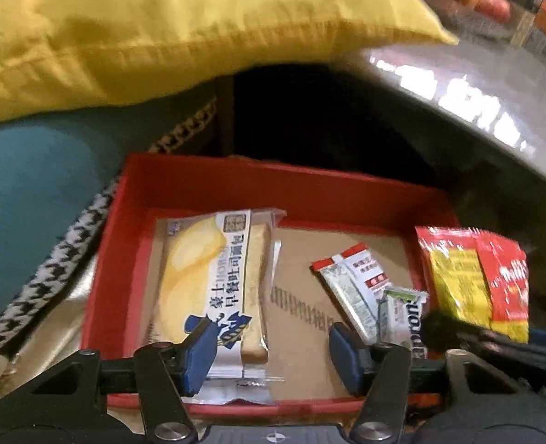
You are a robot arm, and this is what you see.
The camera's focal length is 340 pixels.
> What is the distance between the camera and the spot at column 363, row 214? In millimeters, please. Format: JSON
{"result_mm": 324}
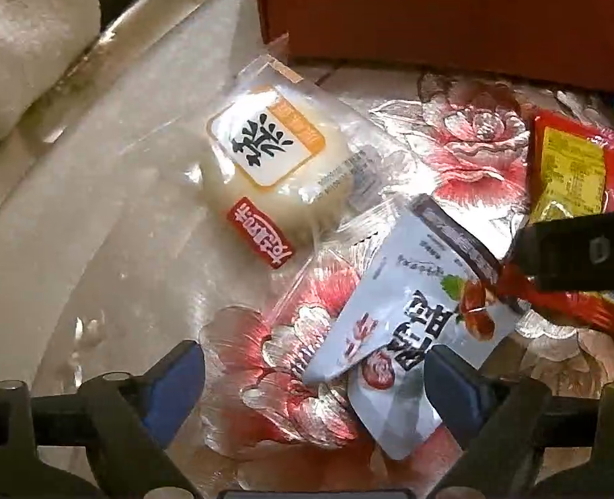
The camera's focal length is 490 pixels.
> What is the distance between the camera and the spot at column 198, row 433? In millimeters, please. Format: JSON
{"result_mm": 192}
